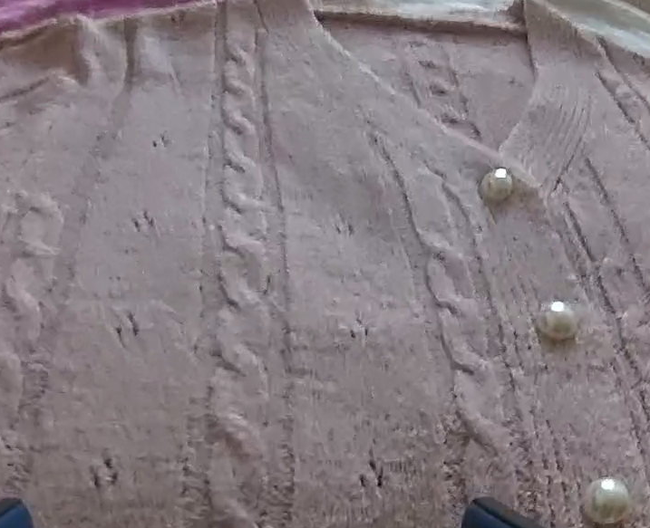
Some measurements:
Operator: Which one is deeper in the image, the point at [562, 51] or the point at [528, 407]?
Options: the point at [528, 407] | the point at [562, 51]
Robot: the point at [562, 51]
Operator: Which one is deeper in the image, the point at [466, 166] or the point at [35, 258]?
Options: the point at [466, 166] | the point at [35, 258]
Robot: the point at [466, 166]
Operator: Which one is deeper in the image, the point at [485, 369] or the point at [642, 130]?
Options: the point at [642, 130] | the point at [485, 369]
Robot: the point at [642, 130]
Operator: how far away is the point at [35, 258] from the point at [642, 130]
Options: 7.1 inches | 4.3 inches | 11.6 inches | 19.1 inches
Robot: 11.6 inches
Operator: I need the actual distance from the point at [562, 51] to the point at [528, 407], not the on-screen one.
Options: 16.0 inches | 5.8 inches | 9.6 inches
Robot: 9.6 inches
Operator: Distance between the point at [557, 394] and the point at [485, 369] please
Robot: 1.0 inches
